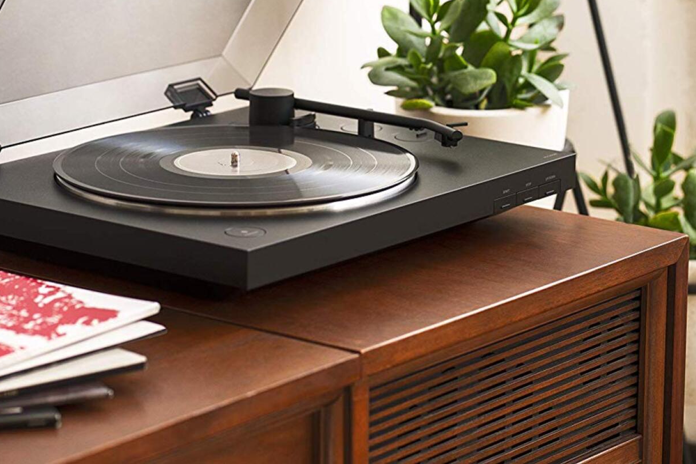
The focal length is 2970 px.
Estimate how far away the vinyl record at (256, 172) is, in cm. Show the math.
Edges: (52, 165), (417, 165)
Real span ≈ 30.2 cm
Apparent span = 417 - 52 = 365 px
Distance = focal length * real span / apparent span = 2970 * 30.2 / 365 = 245.7 cm
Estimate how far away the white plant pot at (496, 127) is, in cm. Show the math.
Edges: (397, 110), (568, 110)
Real span ≈ 16.3 cm
Apparent span = 568 - 397 = 171 px
Distance = focal length * real span / apparent span = 2970 * 16.3 / 171 = 283.1 cm
